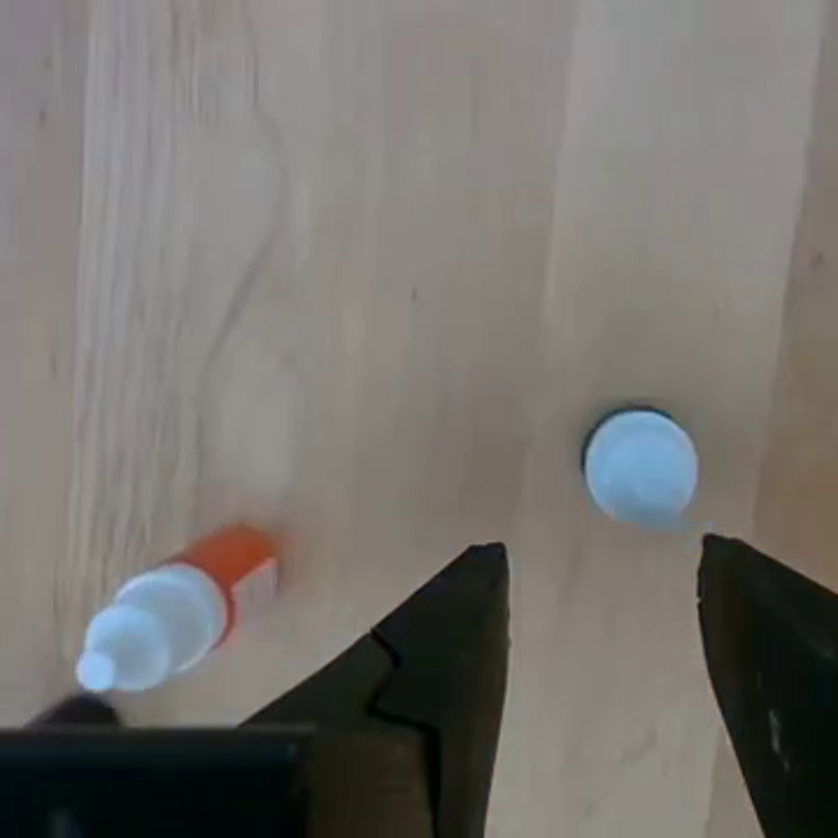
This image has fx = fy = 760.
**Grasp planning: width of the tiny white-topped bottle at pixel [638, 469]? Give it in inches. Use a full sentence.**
The physical width of the tiny white-topped bottle at pixel [638, 469] comes out to 0.8in.

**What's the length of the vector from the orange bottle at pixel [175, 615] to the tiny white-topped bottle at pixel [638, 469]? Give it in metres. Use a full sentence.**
The estimated distance from the tiny white-topped bottle at pixel [638, 469] to the orange bottle at pixel [175, 615] is 0.079m.

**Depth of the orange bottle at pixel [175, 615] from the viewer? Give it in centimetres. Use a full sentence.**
The depth of the orange bottle at pixel [175, 615] is 11.9cm.

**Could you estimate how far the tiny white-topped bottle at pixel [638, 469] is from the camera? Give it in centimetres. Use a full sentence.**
The estimated depth of the tiny white-topped bottle at pixel [638, 469] from the camera is 12.9cm.

